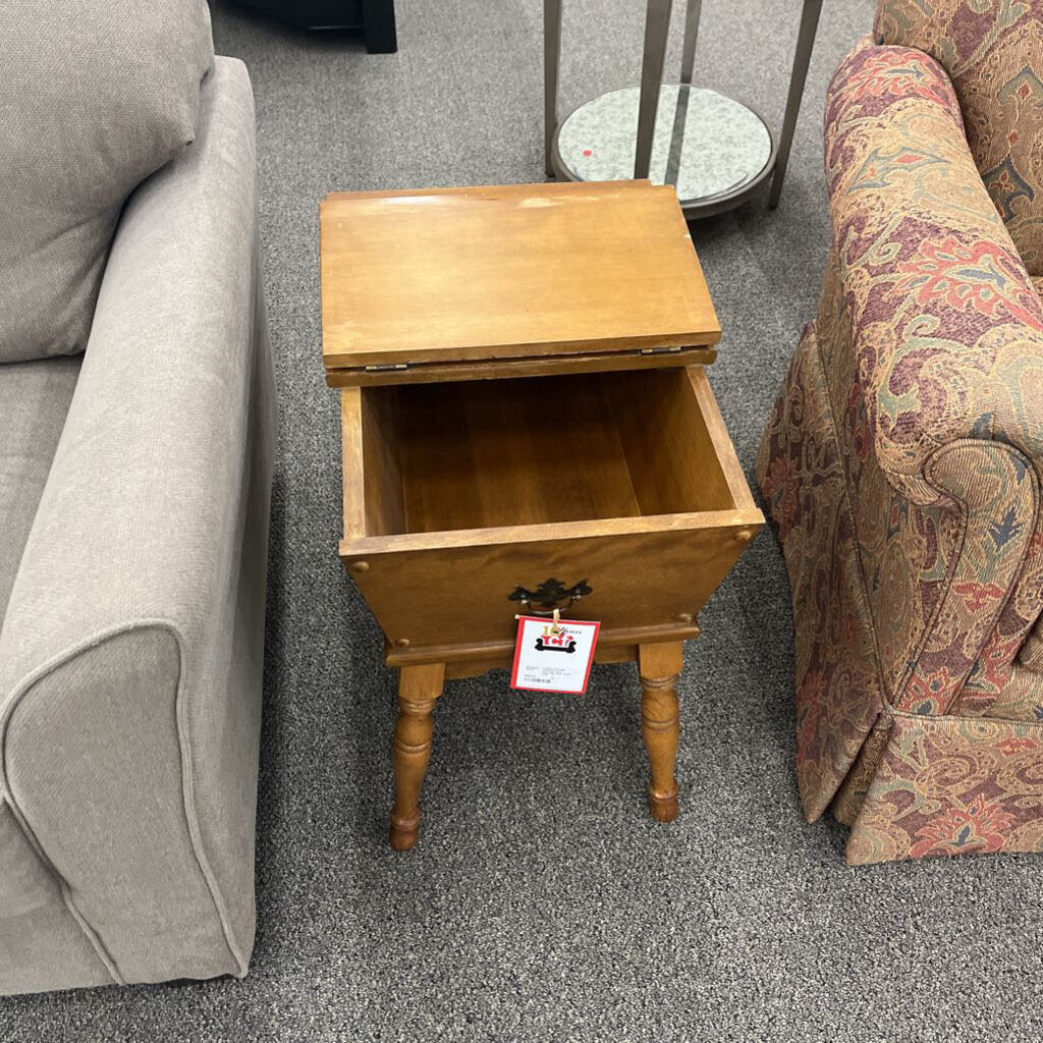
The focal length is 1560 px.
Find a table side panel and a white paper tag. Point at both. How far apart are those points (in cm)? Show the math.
Table side panel: at (500, 568), depth ≈ 149.3 cm
White paper tag: at (554, 654), depth ≈ 159.8 cm
Offset across the image ≈ 10.6 cm
Depth offset = 159.8 - 149.3 = 10.5 cm
Straight-line distance = sqrt(offset across the image^2 + depth offset^2) = sqrt(10.6^2 + 10.5^2) = 14.9 cm
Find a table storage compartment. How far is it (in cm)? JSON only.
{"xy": [538, 502], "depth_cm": 174.6}
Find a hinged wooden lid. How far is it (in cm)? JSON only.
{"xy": [507, 278], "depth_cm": 162.8}
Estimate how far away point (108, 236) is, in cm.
169.0
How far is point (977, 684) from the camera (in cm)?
161.6
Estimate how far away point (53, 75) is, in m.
1.567
